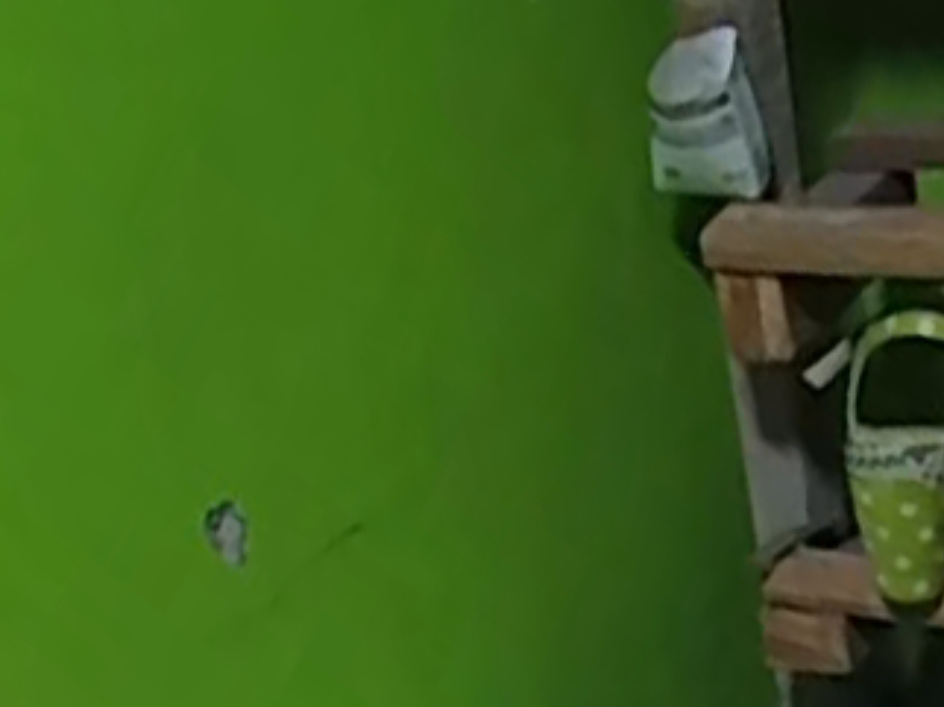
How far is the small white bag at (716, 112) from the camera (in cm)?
89.9
